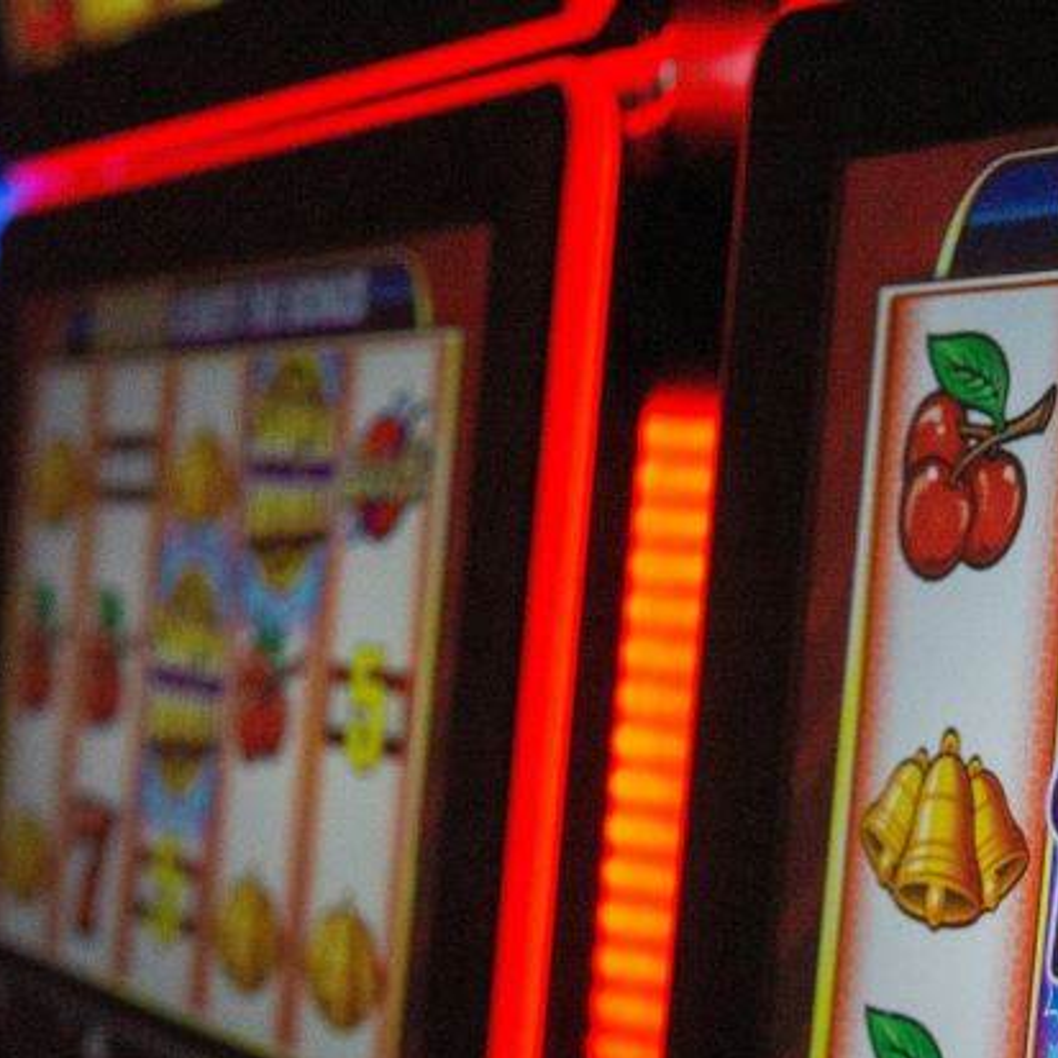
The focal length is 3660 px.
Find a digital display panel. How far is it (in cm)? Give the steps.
Pixel: (231, 651)
Opposite edges: (198, 1033), (272, 270)
Size in the image = sqrt((272 - 198)**2 + (1033 - 270)**2) = 767 px
True size ~ 26.8 cm
Depth = focal length * true size / size in the image = 3660 * 26.8 / 767 = 127.9 cm
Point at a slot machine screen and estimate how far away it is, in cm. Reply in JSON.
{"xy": [260, 718], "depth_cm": 126.8}
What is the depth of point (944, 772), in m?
1.021
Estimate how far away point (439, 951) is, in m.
1.150
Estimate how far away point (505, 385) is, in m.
1.140
